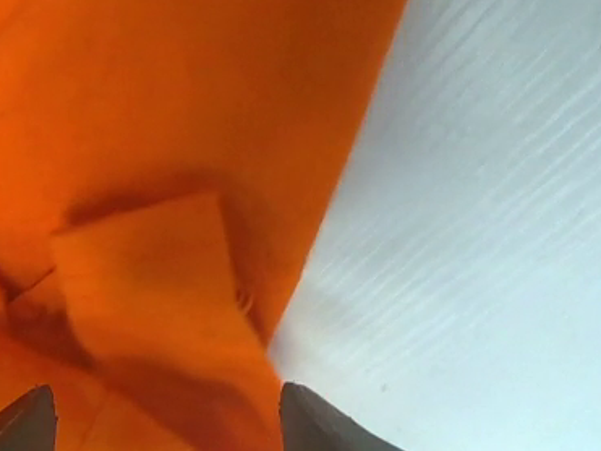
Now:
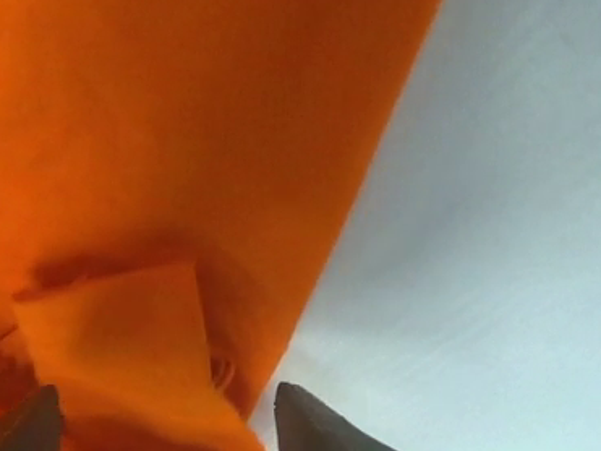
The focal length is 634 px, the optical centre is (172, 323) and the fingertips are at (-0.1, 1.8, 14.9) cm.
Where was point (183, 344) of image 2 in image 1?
[205, 281]
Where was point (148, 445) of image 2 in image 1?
[174, 377]
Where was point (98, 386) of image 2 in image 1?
[126, 325]
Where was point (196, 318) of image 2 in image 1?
[219, 253]
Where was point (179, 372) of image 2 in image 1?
[201, 308]
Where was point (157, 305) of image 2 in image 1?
[183, 242]
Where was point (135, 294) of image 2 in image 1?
[162, 231]
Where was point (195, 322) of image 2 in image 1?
[218, 257]
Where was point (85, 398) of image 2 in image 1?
[113, 336]
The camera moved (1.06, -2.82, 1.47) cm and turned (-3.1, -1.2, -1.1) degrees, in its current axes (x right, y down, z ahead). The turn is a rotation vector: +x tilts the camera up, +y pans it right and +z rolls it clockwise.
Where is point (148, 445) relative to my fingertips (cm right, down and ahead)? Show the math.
Match in image 1: (174, 377)
Lens distortion: small
Without the rotation = (174, 377) rotated by (3.1, 1.2, 1.1) degrees = (187, 343)
Parallax in y = 343 - 445 = -102 px
Pixels from centre = 343 - 323 = 20 px
Depth = (focal length × move down - pixels from centre × move ahead) / parallax = (634 × (-2.82) - 20 × 1.47) / (-102) = (-1787.88 - 29.4) / (-102) = -1817.28 / (-102) = 17.8 cm
Right of the camera = (x - centre x) × depth / focal length = (148 - 172) × 17.8 / 634 = -0.7 cm
Down from the camera = (y - centre y) × depth / focal length = (445 - 323) × 17.8 / 634 = 3.4 cm
From the fingertips = (right, down, depth) - fingertips = (-0.7, 3.4, 17.8) - (-0.1, 1.8, 14.9) = (-0.6, 1.6, 2.9) cm
Between the fingers? no
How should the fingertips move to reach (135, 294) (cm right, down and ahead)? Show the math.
Match in image 1: (162, 231)
Lens distortion: small
Without the rotation = (162, 231) rotated by (3.1, 1.2, 1.1) degrees = (177, 196)
Parallax in y = 196 - 294 = -98 px
Pixels from centre = 196 - 323 = -127 px
Depth = (focal length × move down - pixels from centre × move ahead) / parallax = (634 × (-2.82) - (-127) × 1.47) / (-98) = (-1787.88 - (-186.69)) / (-98) = -1601.19 / (-98) = 16.3 cm
Right of the camera = (x - centre x) × depth / focal length = (135 - 172) × 16.3 / 634 = -1.0 cm
Down from the camera = (y - centre y) × depth / focal length = (294 - 323) × 16.3 / 634 = -0.7 cm
From the fingertips = (right, down, depth) - fingertips = (-1.0, -0.7, 16.3) - (-0.1, 1.8, 14.9) = (-0.9, -2.5, 1.4) cm
Between the fingers? no
